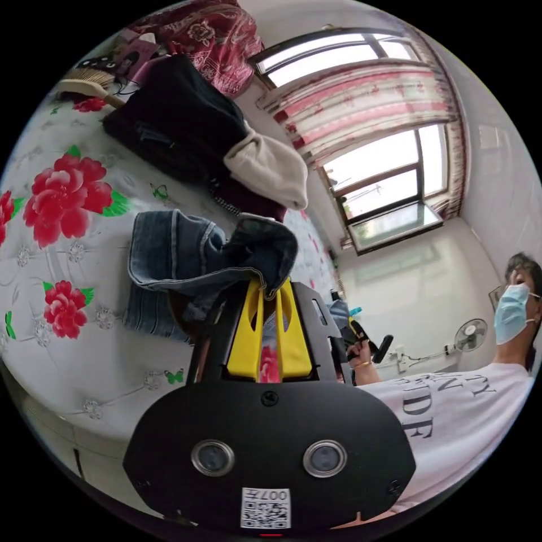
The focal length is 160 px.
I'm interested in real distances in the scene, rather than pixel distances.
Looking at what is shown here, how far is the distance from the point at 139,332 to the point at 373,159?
8.619ft

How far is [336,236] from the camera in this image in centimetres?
232.5

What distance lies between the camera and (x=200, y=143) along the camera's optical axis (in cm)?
27.9

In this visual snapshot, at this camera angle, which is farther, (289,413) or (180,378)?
(180,378)

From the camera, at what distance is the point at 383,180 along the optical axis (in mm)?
1744

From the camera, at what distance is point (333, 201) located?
1.92 meters

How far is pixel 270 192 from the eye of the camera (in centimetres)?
44.9

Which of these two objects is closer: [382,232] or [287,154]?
[287,154]

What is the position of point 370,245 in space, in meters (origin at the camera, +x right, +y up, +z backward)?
(1.541, 0.473, -2.196)

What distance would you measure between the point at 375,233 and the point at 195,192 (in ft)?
8.89

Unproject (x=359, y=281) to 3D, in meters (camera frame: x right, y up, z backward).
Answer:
(1.357, -0.095, -2.252)

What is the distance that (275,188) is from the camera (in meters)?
0.44

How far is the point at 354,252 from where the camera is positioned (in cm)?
243.5

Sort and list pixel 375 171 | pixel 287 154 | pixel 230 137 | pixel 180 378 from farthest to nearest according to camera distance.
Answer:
pixel 375 171 > pixel 287 154 > pixel 230 137 > pixel 180 378

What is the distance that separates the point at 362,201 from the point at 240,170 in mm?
2433

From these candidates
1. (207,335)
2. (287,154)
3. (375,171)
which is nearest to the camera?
(207,335)

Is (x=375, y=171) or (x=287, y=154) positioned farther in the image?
(x=375, y=171)

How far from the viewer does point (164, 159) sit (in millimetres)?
283

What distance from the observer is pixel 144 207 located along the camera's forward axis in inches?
10.07

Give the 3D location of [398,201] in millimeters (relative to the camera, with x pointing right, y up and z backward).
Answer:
(2034, 1179, -1895)

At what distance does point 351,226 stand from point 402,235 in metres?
0.86

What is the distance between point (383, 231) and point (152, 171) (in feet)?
9.45

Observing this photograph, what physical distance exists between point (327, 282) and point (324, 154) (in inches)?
54.14
